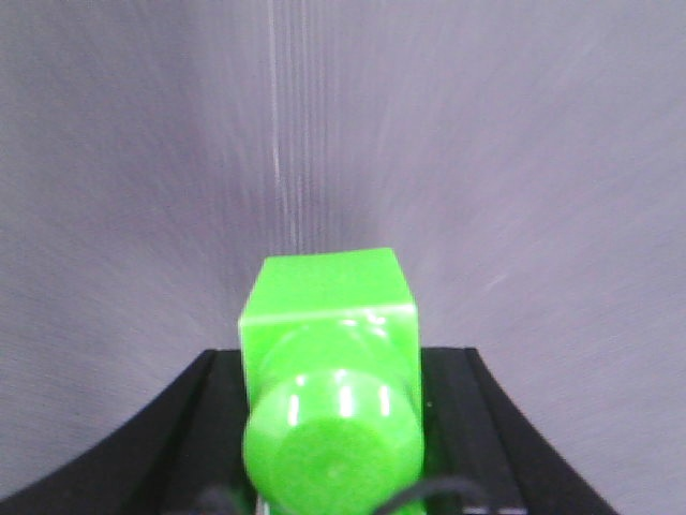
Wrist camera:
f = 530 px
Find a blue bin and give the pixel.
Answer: No blue bin in this image
Locate the green block and estimate the distance from the camera (mm).
Answer: (327, 310), 92 mm
